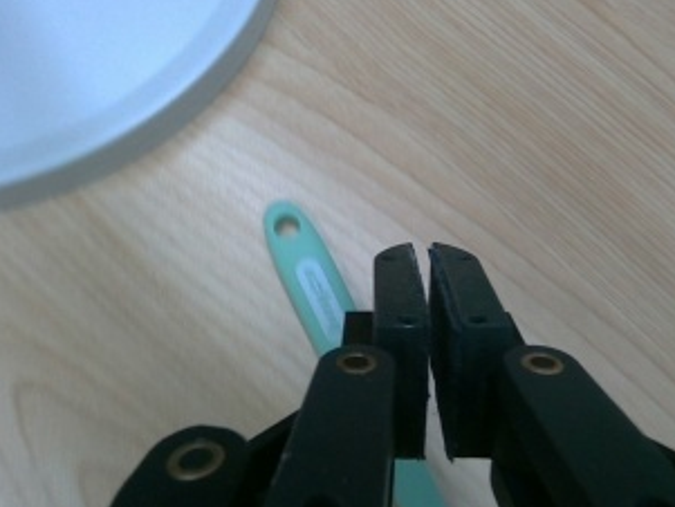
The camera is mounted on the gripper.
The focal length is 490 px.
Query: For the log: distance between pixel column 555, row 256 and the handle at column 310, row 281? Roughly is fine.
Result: They're about 3 inches apart.
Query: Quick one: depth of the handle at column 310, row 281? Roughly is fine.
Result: The camera is 6 inches from the handle at column 310, row 281.
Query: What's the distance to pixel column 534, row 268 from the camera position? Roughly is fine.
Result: Somewhere near 6 inches.
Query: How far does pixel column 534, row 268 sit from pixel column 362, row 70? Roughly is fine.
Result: roughly 3 inches
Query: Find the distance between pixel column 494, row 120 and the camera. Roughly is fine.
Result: Close to 6 inches.
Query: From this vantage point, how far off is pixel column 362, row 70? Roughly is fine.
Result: It's roughly 7 inches from the lens.
